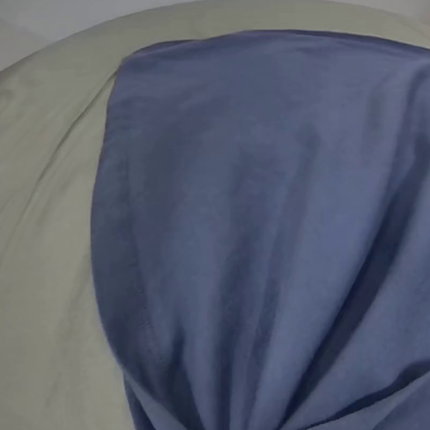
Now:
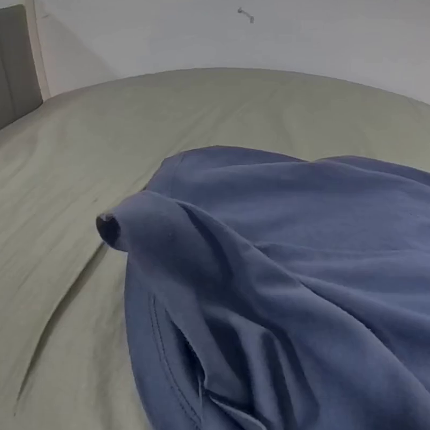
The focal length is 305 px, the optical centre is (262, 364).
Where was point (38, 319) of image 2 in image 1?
[64, 129]
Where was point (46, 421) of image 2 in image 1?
[79, 148]
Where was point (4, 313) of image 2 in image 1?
[38, 138]
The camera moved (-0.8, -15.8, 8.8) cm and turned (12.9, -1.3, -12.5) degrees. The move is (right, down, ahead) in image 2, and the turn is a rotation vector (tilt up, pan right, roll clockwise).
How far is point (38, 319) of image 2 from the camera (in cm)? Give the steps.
In image 1: (64, 129)
Lens distortion: too large to triangulate
Estimated depth: about 12.0 cm
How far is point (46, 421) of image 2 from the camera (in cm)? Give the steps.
In image 1: (79, 148)
Lens distortion: too large to triangulate
Estimated depth: about 9.8 cm
